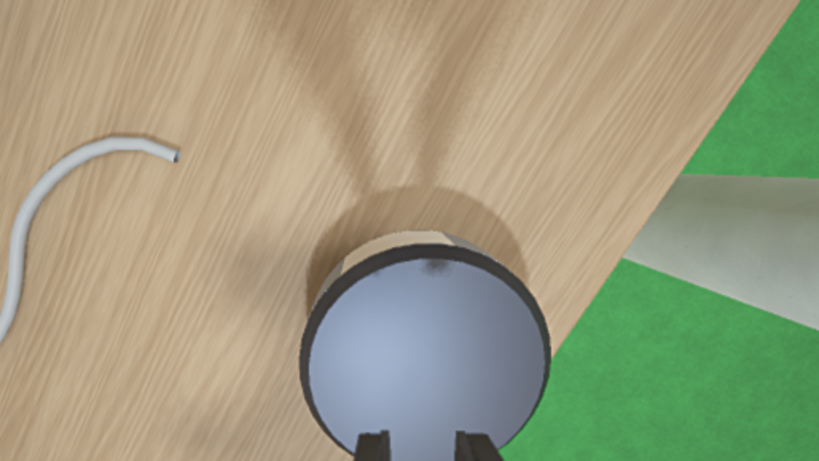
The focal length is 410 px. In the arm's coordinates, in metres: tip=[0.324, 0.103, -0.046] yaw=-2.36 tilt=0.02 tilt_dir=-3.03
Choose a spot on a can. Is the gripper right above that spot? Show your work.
Can: at (423, 348)
Spot straight below the gripper: (401, 340)
Error right in the image ~ 0.007 m
Error up in the image ~ -0.003 m
Image right, in the arm's axes = (cos(yaw), sin(yaw)) = (cos(-2.36), sin(-2.36)) = (-0.710, -0.704)
Image up, in the arm's axes = (-sin(yaw), cos(yaw)) = (0.704, -0.710)
Move = error right * image right + error up * image up = 0.007 * (-0.710, -0.704) + (-0.003) * (0.704, -0.710) = (-0.007, -0.003) m
Goal = tip + move = (0.324, 0.103) + (-0.007, -0.003) = (0.317, 0.100) m
Length of the move = sqrt((-0.007)**2 + (-0.003)**2) = 0.008 m
Lined up (within 0.02 m)? 0.008 < 0.02, so yes
